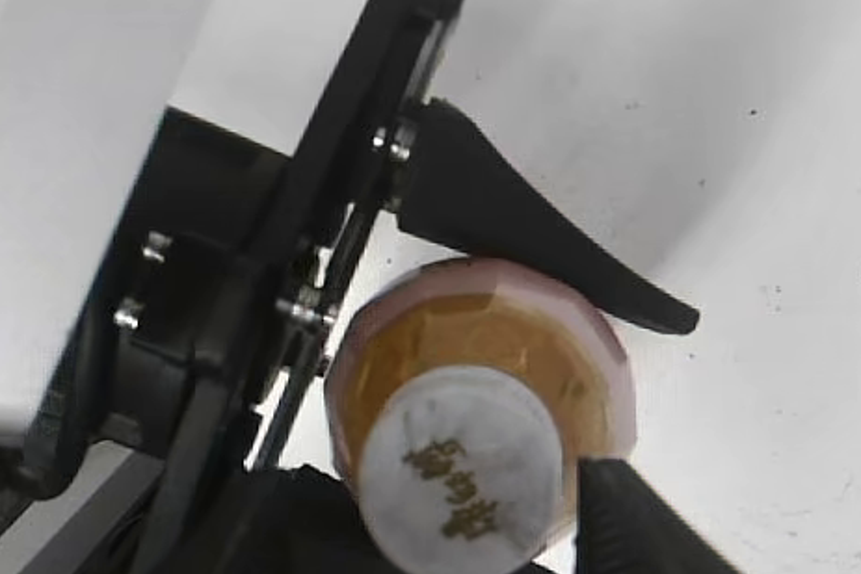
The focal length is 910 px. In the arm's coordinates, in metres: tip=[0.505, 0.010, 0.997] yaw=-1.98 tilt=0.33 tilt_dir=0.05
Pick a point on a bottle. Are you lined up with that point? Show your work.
Bottle: at (480, 376)
Going straight down, the gripper lands at: (438, 528)
Gap right in the image ≈ 0.006 m
Gap up in the image ≈ 0.020 m
Image right, in the arm's axes = (cos(yaw), sin(yaw)) = (cos(-1.98), sin(-1.98)) = (-0.398, -0.917)
Image up, in the arm's axes = (-sin(yaw), cos(yaw)) = (0.917, -0.398)
Move = gap right × image right + gap up × image up = 0.006 × (-0.398, -0.917) + 0.020 × (0.917, -0.398) = (0.016, -0.013) m
Target = tip + move = (0.505, 0.010) + (0.016, -0.013) = (0.521, -0.003) m
Length of the move = √(0.016² + (-0.013)²) = 0.021 m
Lined up (within 0.02 m)? 0.021 ≥ 0.02, so no
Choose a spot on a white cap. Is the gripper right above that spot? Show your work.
White cap: at (460, 469)
Going straight down, the gripper lands at: (438, 528)
Gap right in the image ≈ 0.003 m
Gap up in the image ≈ 0.008 m
Image right, in the arm's axes = (cos(yaw), sin(yaw)) = (cos(-1.98), sin(-1.98)) = (-0.398, -0.917)
Image up, in the arm's axes = (-sin(yaw), cos(yaw)) = (0.917, -0.398)
Move = gap right × image right + gap up × image up = 0.003 × (-0.398, -0.917) + 0.008 × (0.917, -0.398) = (0.006, -0.006) m
Target = tip + move = (0.505, 0.010) + (0.006, -0.006) = (0.511, 0.004) m
Length of the move = √(0.006² + (-0.006)²) = 0.008 m
Lined up (within 0.02 m)? 0.008 < 0.02, so yes
